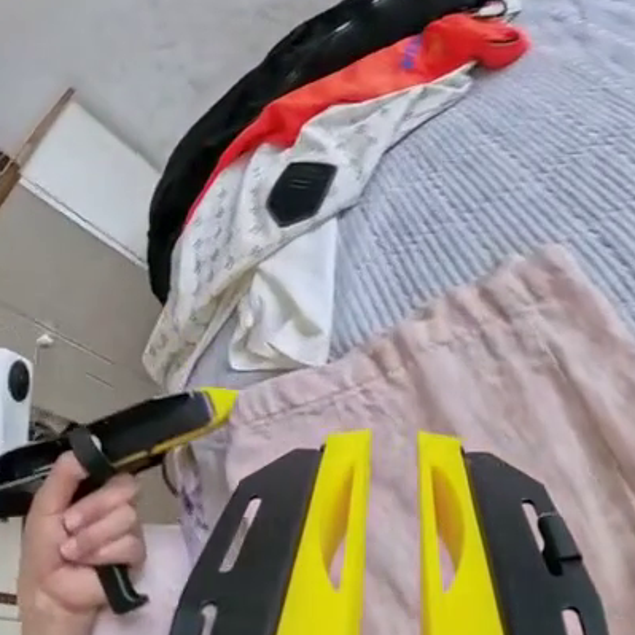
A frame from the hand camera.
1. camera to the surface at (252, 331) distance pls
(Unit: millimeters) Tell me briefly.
In this image, the depth of the surface at (252, 331) is roughly 342 millimeters.
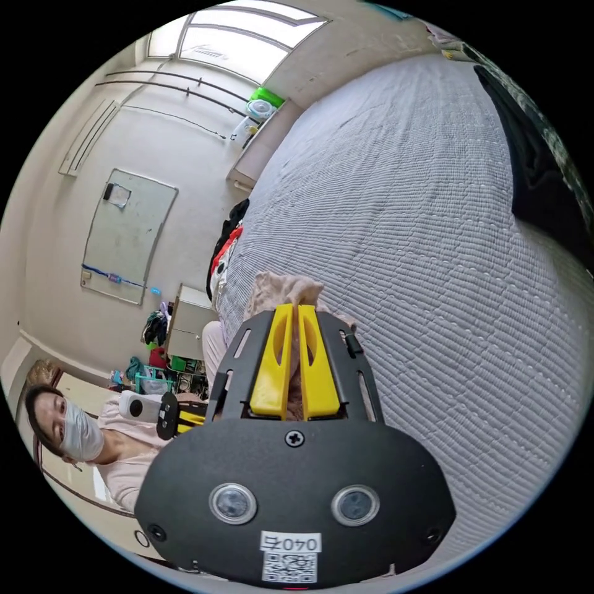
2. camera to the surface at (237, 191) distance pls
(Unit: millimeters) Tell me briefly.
In this image, the depth of the surface at (237, 191) is roughly 1613 millimeters.
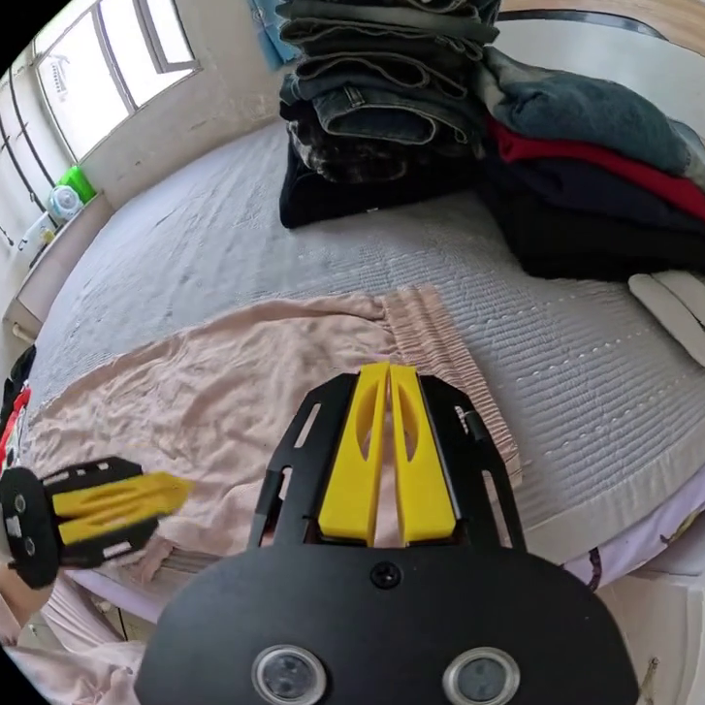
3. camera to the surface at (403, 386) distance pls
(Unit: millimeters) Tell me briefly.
In this image, the depth of the surface at (403, 386) is roughly 101 millimeters.
